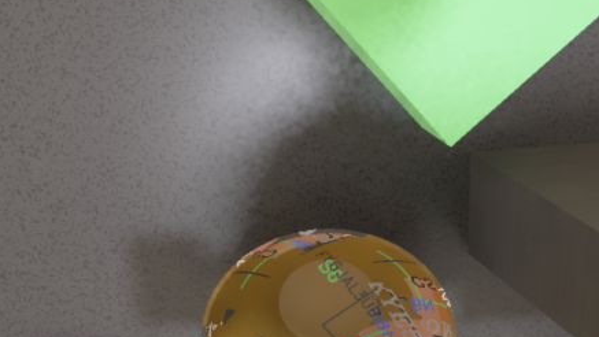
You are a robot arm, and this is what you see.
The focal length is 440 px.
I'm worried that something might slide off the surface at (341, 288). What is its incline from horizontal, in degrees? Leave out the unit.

0

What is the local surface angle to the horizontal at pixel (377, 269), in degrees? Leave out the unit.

46

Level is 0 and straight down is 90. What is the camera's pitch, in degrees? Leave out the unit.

76

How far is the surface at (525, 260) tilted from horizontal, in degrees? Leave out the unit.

90

